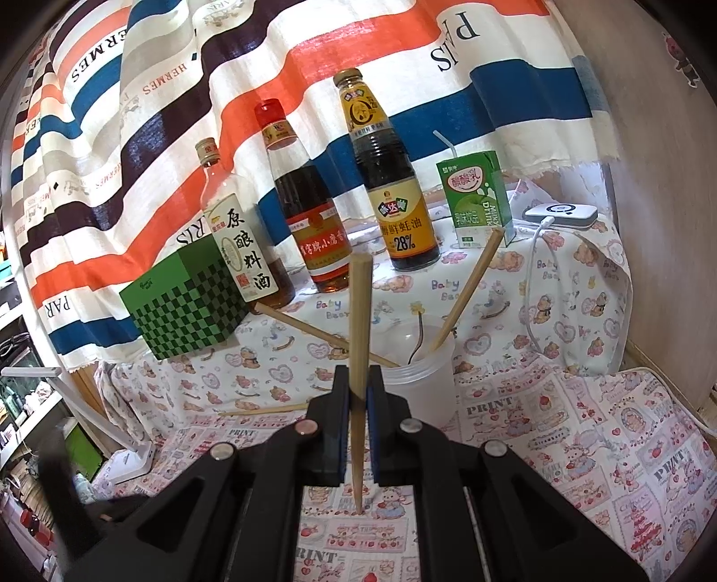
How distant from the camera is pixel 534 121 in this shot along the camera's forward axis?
0.17 metres

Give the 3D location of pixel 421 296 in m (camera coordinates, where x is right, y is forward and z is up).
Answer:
(0.070, 0.293, 0.006)

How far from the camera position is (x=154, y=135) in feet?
0.90

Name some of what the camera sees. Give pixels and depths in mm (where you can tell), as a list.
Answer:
- cup [421,385]: 230 mm
- curtain [179,90]
- chopsticks [359,336]: 90 mm
- green-and-black checkered box [188,305]: 303 mm
- milk carton [477,197]: 264 mm

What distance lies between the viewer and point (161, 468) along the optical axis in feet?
1.04

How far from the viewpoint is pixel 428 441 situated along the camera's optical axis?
6.8cm

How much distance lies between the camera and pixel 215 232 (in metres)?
0.32

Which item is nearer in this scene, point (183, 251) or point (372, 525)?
point (372, 525)

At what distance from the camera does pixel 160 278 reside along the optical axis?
289 millimetres

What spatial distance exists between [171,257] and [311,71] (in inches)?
10.99

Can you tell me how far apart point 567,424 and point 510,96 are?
12.28 inches

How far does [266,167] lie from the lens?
304mm

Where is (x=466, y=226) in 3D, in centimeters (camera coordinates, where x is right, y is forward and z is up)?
(12.8, 29.3, 8.9)

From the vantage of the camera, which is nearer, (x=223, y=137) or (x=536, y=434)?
(x=536, y=434)

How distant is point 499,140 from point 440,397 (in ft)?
0.86

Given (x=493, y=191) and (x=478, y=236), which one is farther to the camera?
(x=478, y=236)

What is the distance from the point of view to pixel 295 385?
36.9cm

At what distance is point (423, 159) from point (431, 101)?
0.08 metres
